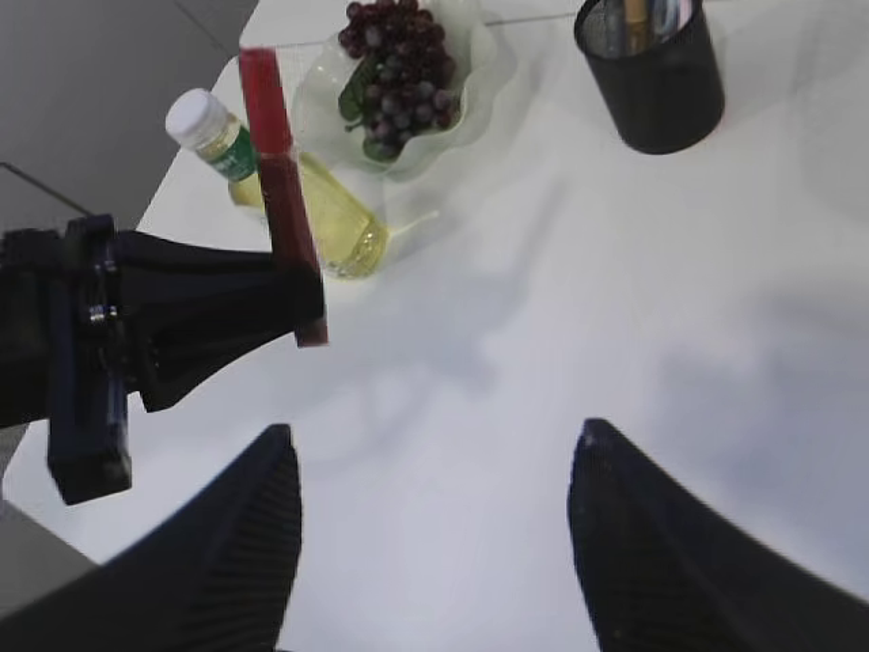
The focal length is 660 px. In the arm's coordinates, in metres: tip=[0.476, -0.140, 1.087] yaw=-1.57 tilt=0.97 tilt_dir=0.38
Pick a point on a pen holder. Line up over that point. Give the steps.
Pen holder: pixel (646, 48)
Spot straight below the gripper: (689, 557)
Error right in the picture ≈ 0.034 m (as if seen from straight overhead; perspective puts the point's pixel left of the landing spot)
Error up in the picture ≈ 0.315 m
Picture right, in the arm's axes = (cos(yaw), sin(yaw)) = (cos(-1.57), sin(-1.57)) = (0.001, -1.000)
Picture up, in the arm's axes = (-sin(yaw), cos(yaw)) = (1.000, 0.001)
Move = error right * picture right + error up * picture up = 0.034 * (0.001, -1.000) + 0.315 * (1.000, 0.001) = (0.315, -0.034) m
Goal = tip + move = (0.476, -0.140) + (0.315, -0.034) = (0.791, -0.174) m
Length of the move = sqrt(0.315^2 + (-0.034)^2) = 0.317 m
Lined up already (within 0.02 m)? 0.317 >= 0.02, so no
